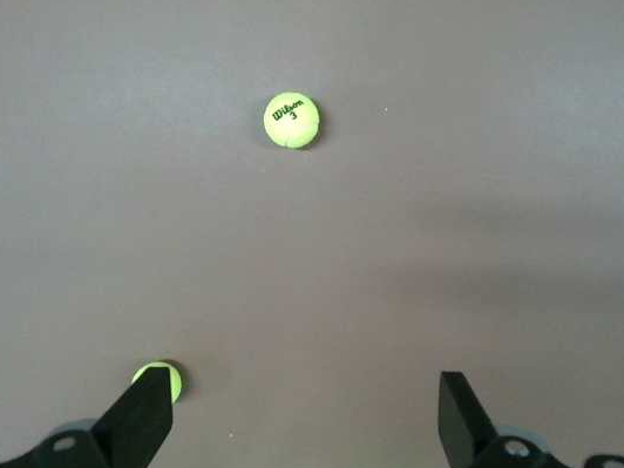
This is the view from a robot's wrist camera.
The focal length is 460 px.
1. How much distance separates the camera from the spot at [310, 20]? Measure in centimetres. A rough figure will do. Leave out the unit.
58
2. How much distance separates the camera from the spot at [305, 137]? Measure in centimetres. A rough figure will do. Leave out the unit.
56
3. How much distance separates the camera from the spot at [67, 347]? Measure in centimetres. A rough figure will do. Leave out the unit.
70
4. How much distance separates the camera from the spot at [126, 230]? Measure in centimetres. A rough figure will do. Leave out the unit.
66
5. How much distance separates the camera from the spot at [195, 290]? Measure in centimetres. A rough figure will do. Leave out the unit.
66
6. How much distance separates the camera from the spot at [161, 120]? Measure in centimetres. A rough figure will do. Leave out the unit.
62
